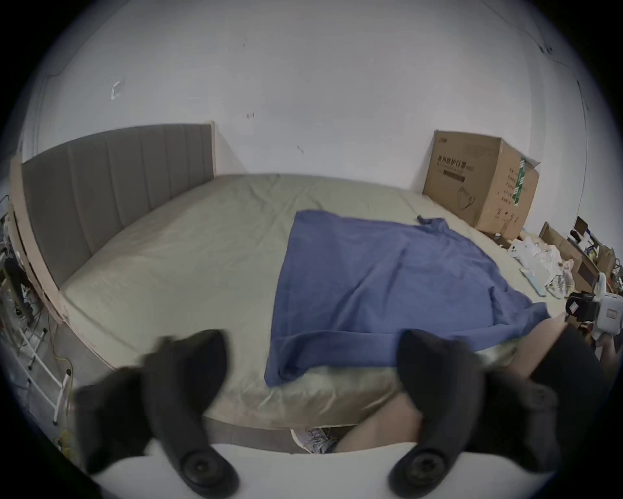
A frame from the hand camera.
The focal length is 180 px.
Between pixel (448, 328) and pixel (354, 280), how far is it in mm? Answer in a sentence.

The direct distance between pixel (354, 280) and pixel (448, 328) works out to 188 mm.

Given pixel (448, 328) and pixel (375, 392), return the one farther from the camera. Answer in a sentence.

Between pixel (448, 328) and pixel (375, 392), the greater distance from the camera belongs to pixel (448, 328).

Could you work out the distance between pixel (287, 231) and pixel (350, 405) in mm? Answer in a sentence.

Measured in 3D, the distance from pixel (287, 231) to pixel (350, 405) is 387 mm.

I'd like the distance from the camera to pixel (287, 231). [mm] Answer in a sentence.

Relative to the camera, pixel (287, 231) sits at a depth of 455 mm.

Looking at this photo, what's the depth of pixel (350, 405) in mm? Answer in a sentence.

In camera coordinates, pixel (350, 405) has a depth of 149 mm.

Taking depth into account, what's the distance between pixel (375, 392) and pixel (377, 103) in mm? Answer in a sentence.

A string stretched from pixel (375, 392) to pixel (377, 103) would measure 1360 mm.

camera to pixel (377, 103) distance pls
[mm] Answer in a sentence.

Pixel (377, 103) has a depth from the camera of 884 mm.

